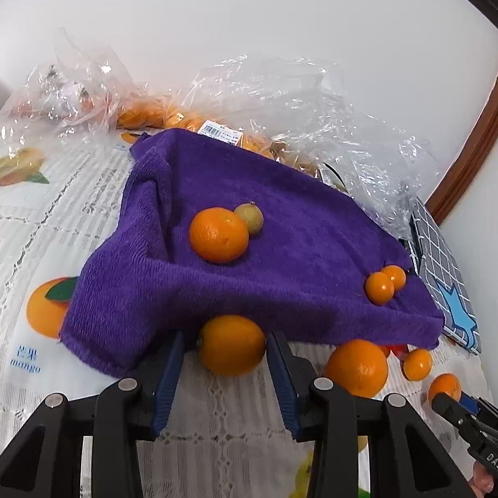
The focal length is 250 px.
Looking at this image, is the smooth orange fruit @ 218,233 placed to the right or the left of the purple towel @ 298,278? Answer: left
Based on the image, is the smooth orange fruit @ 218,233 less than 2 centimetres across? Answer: No
